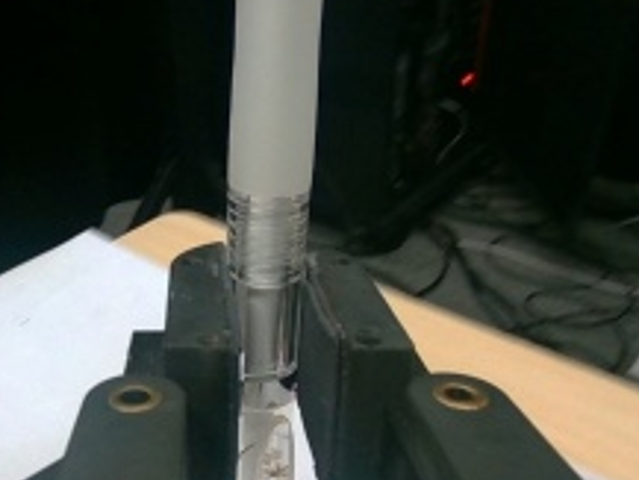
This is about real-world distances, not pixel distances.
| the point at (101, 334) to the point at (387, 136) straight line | 1.20 m. |
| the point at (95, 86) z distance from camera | 1.24 m. |
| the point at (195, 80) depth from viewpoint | 1.37 m. |
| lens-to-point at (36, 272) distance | 0.44 m. |
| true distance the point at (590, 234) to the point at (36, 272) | 1.56 m. |
